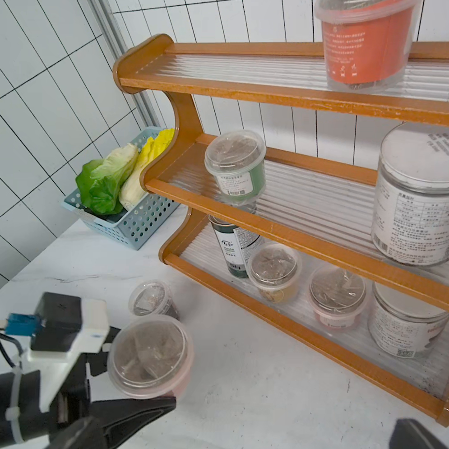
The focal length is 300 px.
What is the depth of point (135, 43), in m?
0.73
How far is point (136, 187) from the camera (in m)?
0.66
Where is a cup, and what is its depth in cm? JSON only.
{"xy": [150, 354], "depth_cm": 29.8}
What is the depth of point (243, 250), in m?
0.46
